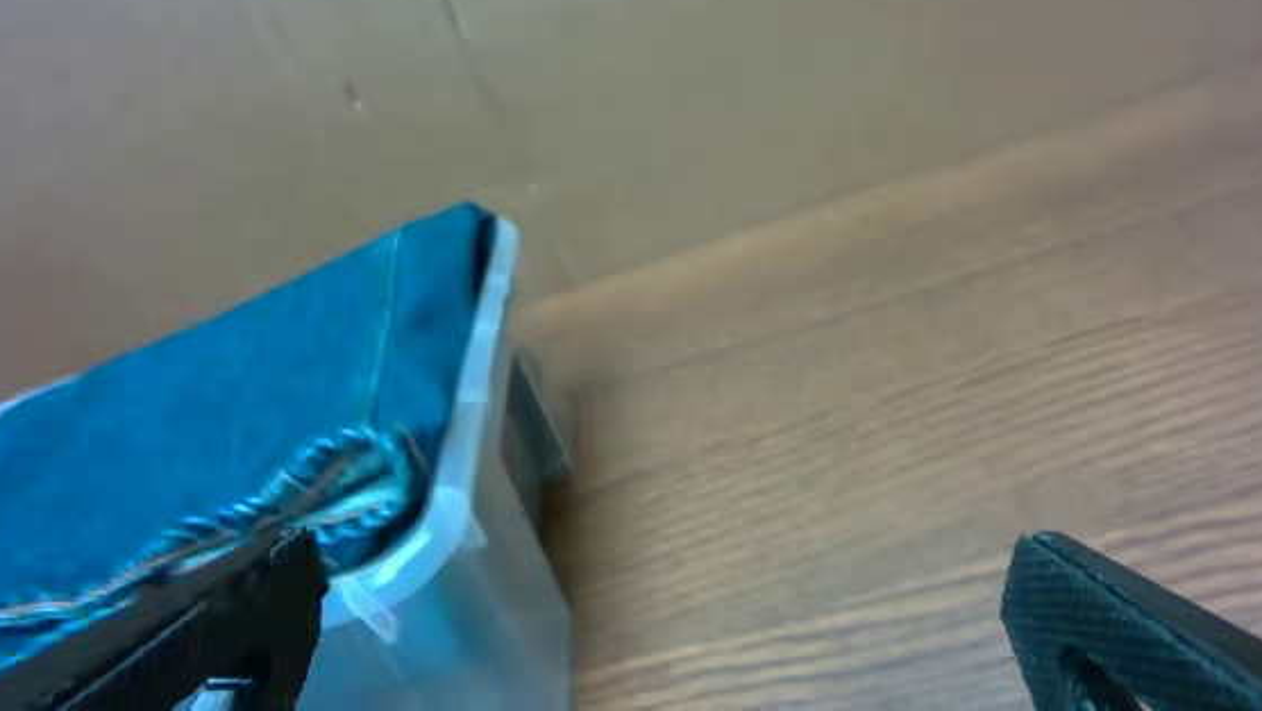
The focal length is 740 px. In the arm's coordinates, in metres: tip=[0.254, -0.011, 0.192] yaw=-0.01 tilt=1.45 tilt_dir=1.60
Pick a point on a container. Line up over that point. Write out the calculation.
Container: at (468, 416)
Going straight down, the gripper lands: below the image
Offset right in the image ~ -0.106 m
Offset up in the image ~ 0.152 m
Image right, in the arm's axes = (cos(yaw), sin(yaw)) = (cos(-0.01), sin(-0.01)) = (1.000, -0.010)
Image up, in the arm's axes = (-sin(yaw), cos(yaw)) = (0.010, 1.000)
Move = offset right * image right + offset up * image up = -0.106 * (1.000, -0.010) + 0.152 * (0.010, 1.000) = (-0.104, 0.153) m
Target = tip + move = (0.254, -0.011) + (-0.104, 0.153) = (0.150, 0.142) m
Length of the move = sqrt((-0.104)**2 + 0.153**2) = 0.185 m
Lined up to begin with (within 0.02 m)? 0.185 >= 0.02, so no
